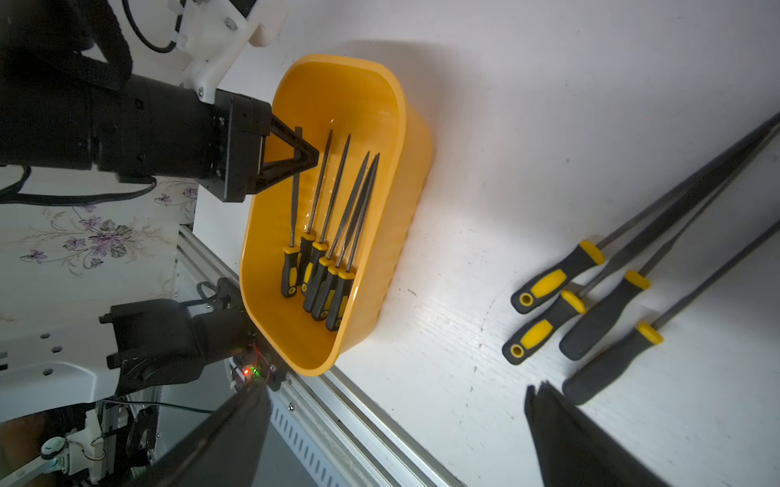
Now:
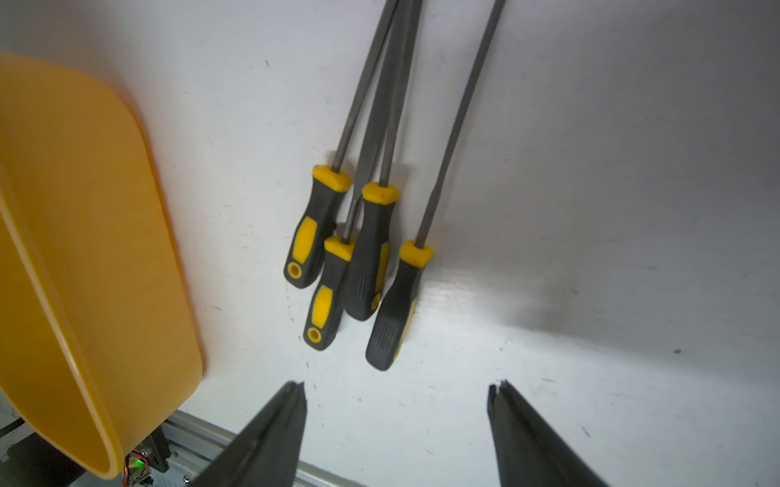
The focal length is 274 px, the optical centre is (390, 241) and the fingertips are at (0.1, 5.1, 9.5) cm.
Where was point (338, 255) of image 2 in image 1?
[572, 305]
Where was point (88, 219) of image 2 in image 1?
[397, 205]
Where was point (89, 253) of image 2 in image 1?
[387, 226]
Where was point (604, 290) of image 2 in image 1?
out of view
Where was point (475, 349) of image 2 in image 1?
[659, 427]
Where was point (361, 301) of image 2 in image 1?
[583, 346]
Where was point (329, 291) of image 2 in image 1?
[549, 326]
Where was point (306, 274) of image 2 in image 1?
[534, 306]
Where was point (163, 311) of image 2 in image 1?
[384, 278]
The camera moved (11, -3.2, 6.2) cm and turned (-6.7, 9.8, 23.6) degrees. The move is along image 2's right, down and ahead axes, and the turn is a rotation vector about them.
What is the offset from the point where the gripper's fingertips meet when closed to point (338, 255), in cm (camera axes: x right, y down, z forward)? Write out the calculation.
Match in image 1: (572, 305)
Lens distortion: small
Corrected for the turn = (572, 305) rotated by (6.7, -9.8, -23.6) degrees = (514, 207)
Shift in x = 514 - 338 = 176 px
Pixels from centre = 514 - 390 = 124 px
Depth = (focal length × move right - pixels from centre × move ahead) / shift = (274 × 11 - 124 × 6.2) / 176 = (3014 - 768.8) / 176 = 2245.2 / 176 = 12.8 cm
Right of the camera = (x - centre x) × depth / focal length = (338 - 390) × 12.8 / 274 = -2.4 cm
Down from the camera = (y - centre y) × depth / focal length = (255 - 241) × 12.8 / 274 = 0.7 cm
From the fingertips = (right, down, depth) - fingertips = (-2.4, 0.7, 12.8) - (0.1, 5.1, 9.5) = (-2.5, -4.4, 3.3) cm
Would closing now pinch that exact spot? no
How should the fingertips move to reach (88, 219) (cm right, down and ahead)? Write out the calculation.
Match in image 1: (397, 205)
Lens distortion: small
Corrected for the turn = (397, 205) rotated by (6.7, -9.8, -23.6) degrees = (328, 182)
Shift in x = 328 - 88 = 240 px
Pixels from centre = 328 - 390 = -62 px
Depth = (focal length × move right - pixels from centre × move ahead) / shift = (274 × 11 - (-62) × 6.2) / 240 = (3014 - (-384.4)) / 240 = 3398.4 / 240 = 14.2 cm
Right of the camera = (x - centre x) × depth / focal length = (88 - 390) × 14.2 / 274 = -15.7 cm
Down from the camera = (y - centre y) × depth / focal length = (219 - 241) × 14.2 / 274 = -1.1 cm
From the fingertips = (right, down, depth) - fingertips = (-15.7, -1.1, 14.2) - (0.1, 5.1, 9.5) = (-15.8, -6.2, 4.7) cm
Would closing now pinch that exact spot? no
